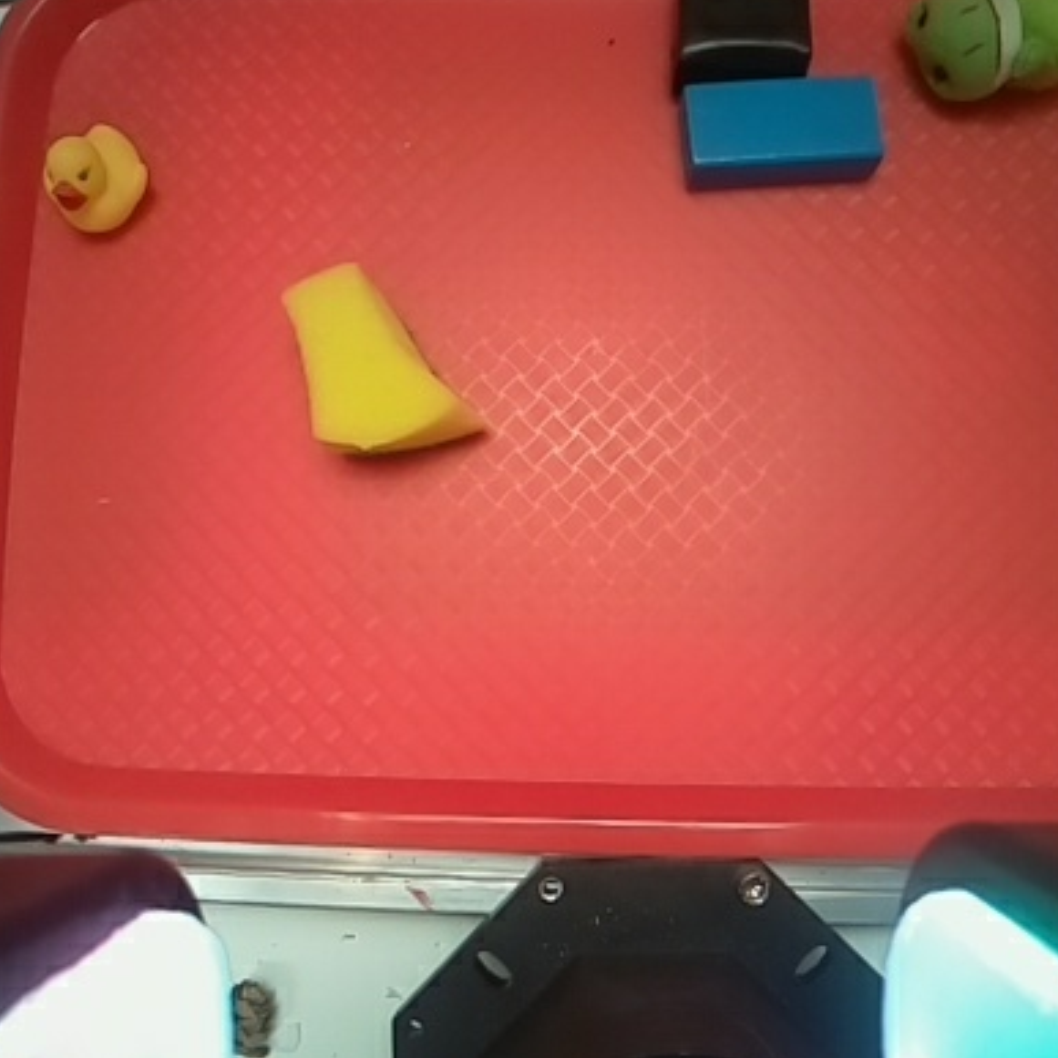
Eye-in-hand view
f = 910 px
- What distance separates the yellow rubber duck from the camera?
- 28.2 cm
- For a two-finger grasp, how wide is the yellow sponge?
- 3.8 cm
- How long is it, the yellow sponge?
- 6.2 cm
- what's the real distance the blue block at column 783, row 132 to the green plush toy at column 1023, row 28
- 8.1 cm
